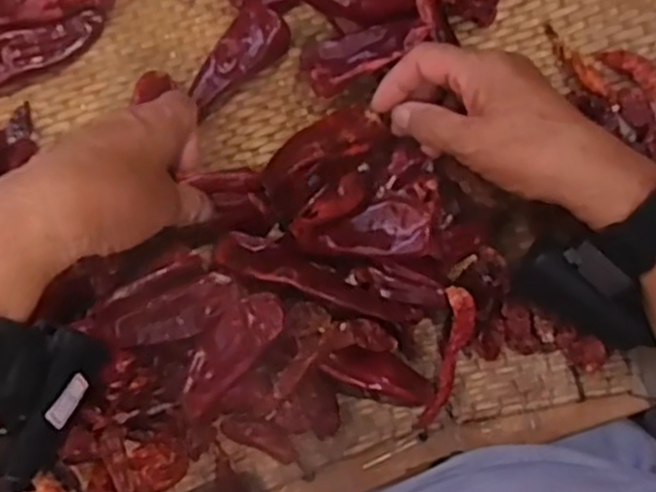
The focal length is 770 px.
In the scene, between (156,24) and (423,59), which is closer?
(423,59)

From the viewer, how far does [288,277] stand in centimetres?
39.3

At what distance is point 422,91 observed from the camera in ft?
1.455

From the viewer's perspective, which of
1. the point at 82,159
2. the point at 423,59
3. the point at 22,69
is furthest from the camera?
the point at 22,69

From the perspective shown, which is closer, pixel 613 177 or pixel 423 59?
pixel 613 177

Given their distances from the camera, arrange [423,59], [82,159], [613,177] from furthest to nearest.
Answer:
1. [423,59]
2. [613,177]
3. [82,159]

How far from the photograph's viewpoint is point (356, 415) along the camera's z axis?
402 millimetres

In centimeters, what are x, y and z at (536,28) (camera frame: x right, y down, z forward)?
(13.4, -13.9, 48.8)

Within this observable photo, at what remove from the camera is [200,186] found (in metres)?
0.414

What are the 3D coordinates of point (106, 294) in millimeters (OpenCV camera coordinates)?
(-109, 24, 381)

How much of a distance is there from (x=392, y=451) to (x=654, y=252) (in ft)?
0.540

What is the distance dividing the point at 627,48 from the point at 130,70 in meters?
0.310

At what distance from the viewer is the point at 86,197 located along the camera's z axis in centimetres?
32.0

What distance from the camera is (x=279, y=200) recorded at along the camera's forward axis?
0.413m

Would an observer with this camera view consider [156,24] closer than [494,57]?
No

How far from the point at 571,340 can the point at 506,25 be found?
213 mm

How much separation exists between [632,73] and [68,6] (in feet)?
1.135

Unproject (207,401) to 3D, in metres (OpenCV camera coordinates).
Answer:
(-0.060, 0.077, 0.381)

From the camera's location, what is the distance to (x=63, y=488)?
37.5 centimetres

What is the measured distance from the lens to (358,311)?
0.392 m

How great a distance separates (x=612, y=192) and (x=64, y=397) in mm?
275

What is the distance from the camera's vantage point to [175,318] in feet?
1.284

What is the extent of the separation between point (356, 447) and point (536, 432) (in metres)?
0.096
